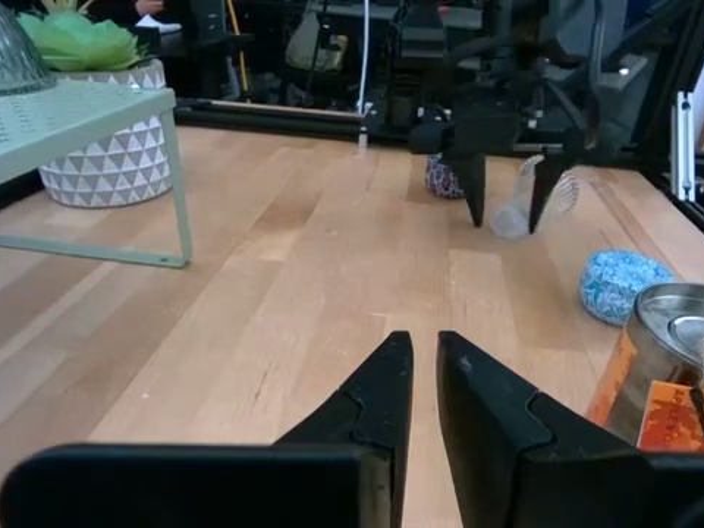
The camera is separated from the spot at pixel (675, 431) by 19.5 cm.
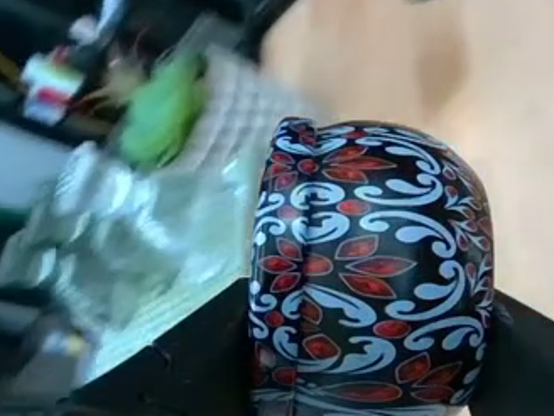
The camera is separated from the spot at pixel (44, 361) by 369.1 cm.
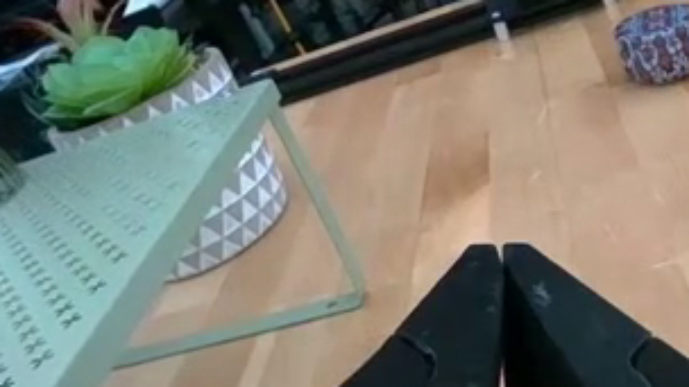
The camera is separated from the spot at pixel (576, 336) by 7.3 cm.
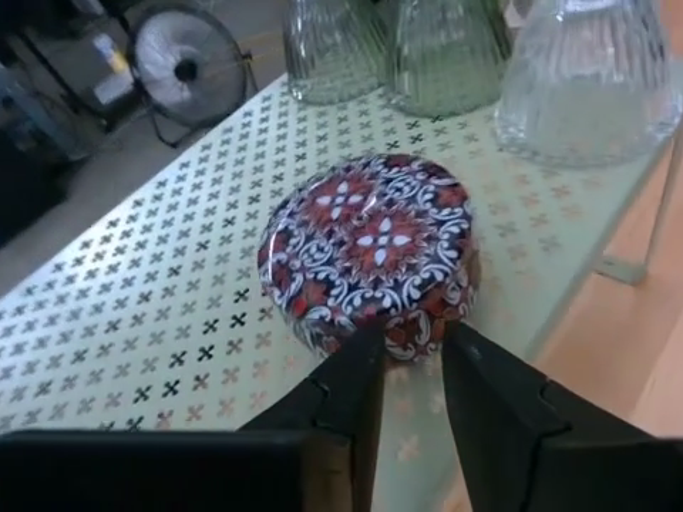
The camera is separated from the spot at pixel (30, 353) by 20.0 cm.
